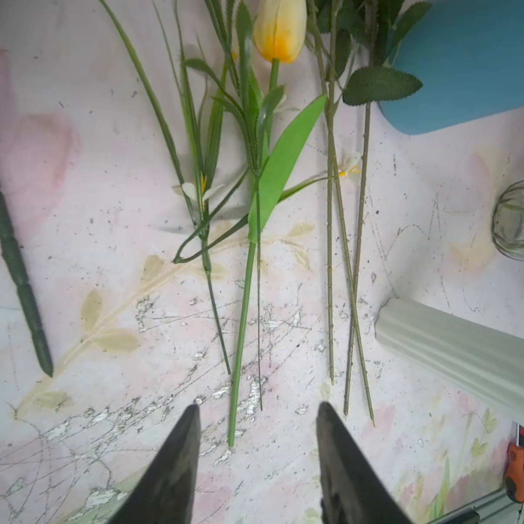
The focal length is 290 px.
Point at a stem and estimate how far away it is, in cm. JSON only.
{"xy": [252, 246], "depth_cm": 22.4}
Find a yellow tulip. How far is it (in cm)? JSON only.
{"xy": [280, 17], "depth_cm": 18.3}
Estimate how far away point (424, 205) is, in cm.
33.1
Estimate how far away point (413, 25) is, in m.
0.22
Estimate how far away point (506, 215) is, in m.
0.39
